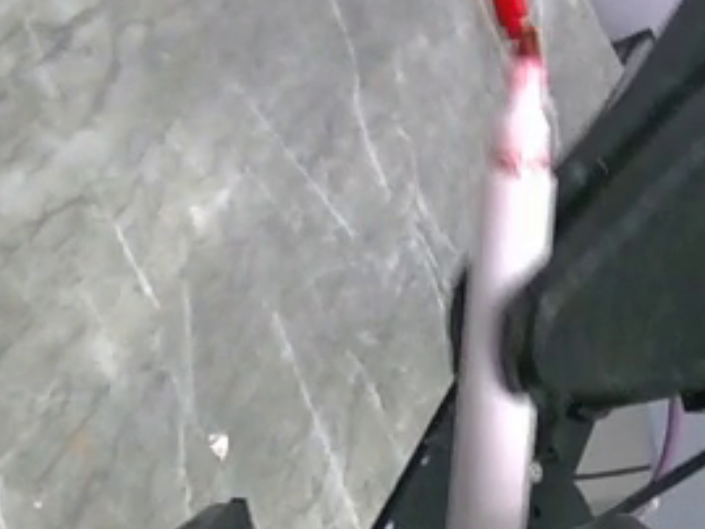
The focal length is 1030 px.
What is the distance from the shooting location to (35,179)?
32.8 centimetres

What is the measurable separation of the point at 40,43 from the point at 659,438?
1.292 feet

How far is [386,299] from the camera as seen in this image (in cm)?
43.4

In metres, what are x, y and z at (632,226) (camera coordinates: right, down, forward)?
(0.035, -0.005, 0.125)

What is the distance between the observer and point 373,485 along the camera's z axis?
397 mm

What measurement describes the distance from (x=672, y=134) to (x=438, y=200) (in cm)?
34.9

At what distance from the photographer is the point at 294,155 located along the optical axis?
415 millimetres

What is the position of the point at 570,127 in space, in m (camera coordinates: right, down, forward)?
(0.126, -0.078, 0.595)

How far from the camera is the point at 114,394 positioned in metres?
0.326

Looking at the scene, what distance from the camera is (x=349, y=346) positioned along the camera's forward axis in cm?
41.0

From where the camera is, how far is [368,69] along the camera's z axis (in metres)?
0.465

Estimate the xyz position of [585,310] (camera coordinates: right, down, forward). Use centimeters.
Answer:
(2.9, 0.6, 12.4)

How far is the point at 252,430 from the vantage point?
14.24 inches

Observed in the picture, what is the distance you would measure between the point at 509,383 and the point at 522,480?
0.043ft

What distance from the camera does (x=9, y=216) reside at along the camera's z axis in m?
0.318

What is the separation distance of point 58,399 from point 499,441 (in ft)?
0.705
